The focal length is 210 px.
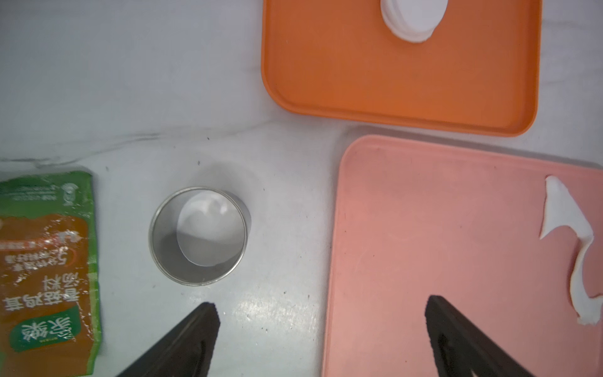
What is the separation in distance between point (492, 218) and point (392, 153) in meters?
0.143

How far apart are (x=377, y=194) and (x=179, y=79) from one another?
20.7 centimetres

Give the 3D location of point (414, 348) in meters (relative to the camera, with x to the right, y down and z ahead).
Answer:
(0.117, 0.163, 0.228)

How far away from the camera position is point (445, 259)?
231mm

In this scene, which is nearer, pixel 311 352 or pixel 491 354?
pixel 491 354

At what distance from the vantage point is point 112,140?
175 millimetres

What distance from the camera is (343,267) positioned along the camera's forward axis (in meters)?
0.212

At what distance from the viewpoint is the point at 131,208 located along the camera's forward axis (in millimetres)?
179

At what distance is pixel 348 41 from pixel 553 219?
0.315 meters

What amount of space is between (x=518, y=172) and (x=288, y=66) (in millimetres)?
284

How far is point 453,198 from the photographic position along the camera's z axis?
232mm

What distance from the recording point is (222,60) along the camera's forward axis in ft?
0.612

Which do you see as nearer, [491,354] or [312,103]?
[491,354]

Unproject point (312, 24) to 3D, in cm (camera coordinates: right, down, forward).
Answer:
(0.5, -14.3, 19.7)

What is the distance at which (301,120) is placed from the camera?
201 mm

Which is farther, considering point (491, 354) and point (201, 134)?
point (201, 134)

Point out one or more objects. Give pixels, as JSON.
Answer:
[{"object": "steel ring cutter", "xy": [198, 234]}]

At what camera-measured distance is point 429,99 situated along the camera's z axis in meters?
0.223
